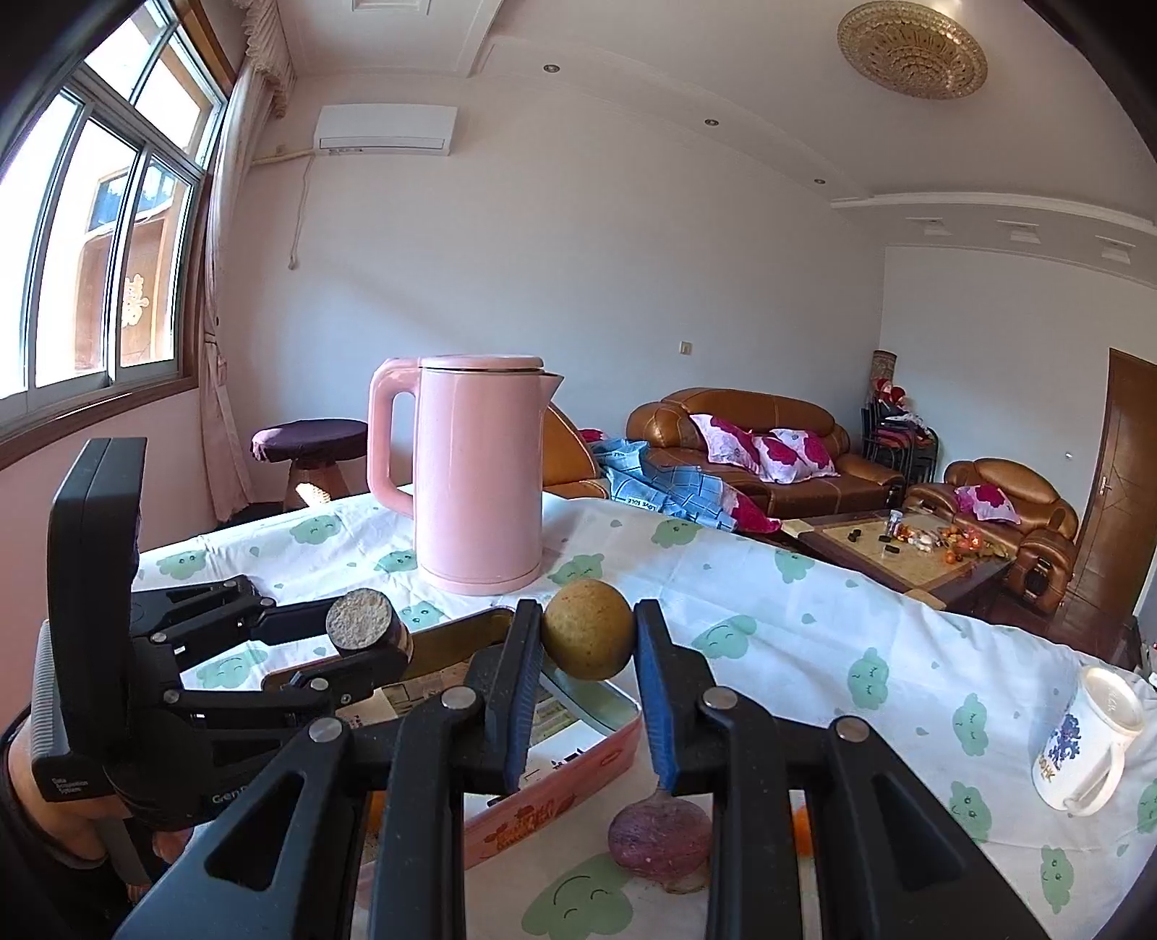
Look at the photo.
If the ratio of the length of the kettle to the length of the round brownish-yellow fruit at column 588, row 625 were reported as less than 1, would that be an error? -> yes
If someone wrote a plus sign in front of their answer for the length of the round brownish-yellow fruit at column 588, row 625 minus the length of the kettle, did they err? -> yes
